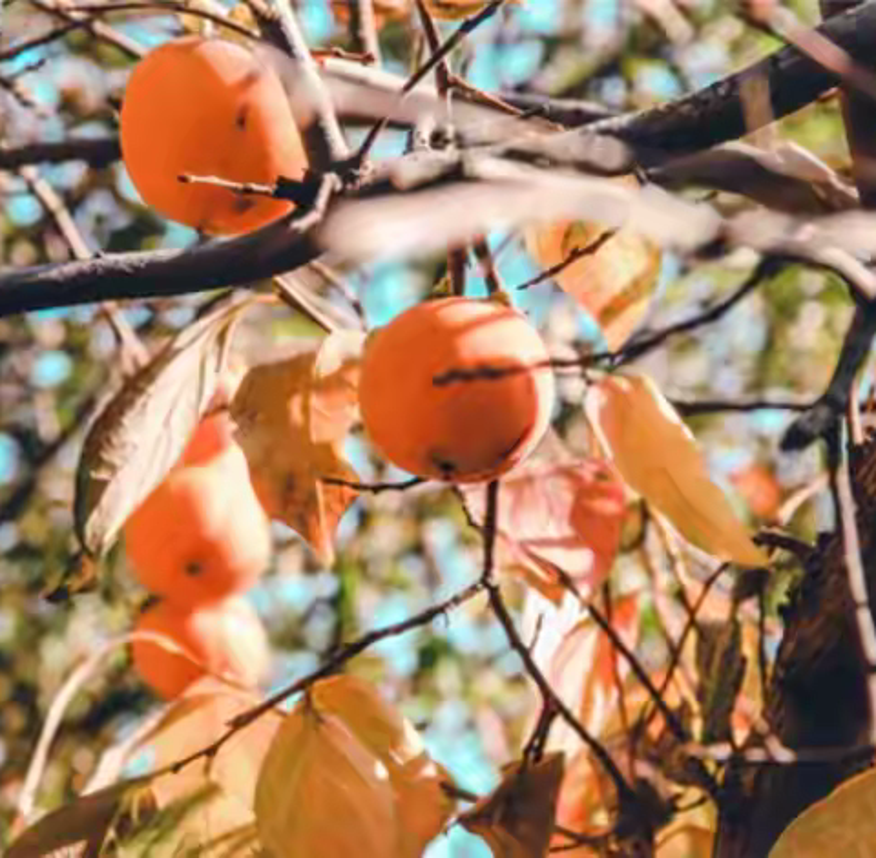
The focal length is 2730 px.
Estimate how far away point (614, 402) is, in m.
0.886
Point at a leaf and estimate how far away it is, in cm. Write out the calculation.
Position in the image: (148, 428)
Edge pixels: (79, 539), (249, 296)
Size in pixels = √((249 - 79)² + (539 - 296)²) = 297 px
True size ≈ 10.2 cm
Distance from the camera = focal length × true size / size in pixels = 2730 × 10.2 / 297 = 93.8 cm
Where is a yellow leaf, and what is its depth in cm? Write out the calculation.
Position in the image: (302, 437)
Edge pixels: (300, 355), (323, 563)
Size in pixels = √((323 - 300)² + (563 - 355)²) = 209 px
True size ≈ 7.3 cm
Distance from the camera = focal length × true size / size in pixels = 2730 × 7.3 / 209 = 95.4 cm
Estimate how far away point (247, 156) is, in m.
0.897
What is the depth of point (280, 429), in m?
0.944
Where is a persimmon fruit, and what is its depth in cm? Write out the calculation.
Position in the image: (457, 389)
Edge pixels: (360, 400), (552, 378)
Size in pixels = √((552 - 360)² + (400 - 378)²) = 193 px
True size ≈ 6.0 cm
Distance from the camera = focal length × true size / size in pixels = 2730 × 6.0 / 193 = 84.9 cm
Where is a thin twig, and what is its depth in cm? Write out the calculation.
Position in the image: (528, 656)
Edge pixels: (488, 488), (623, 802)
Size in pixels = √((623 - 488)² + (802 - 488)²) = 342 px
True size ≈ 11.8 cm
Distance from the camera = focal length × true size / size in pixels = 2730 × 11.8 / 342 = 94.2 cm
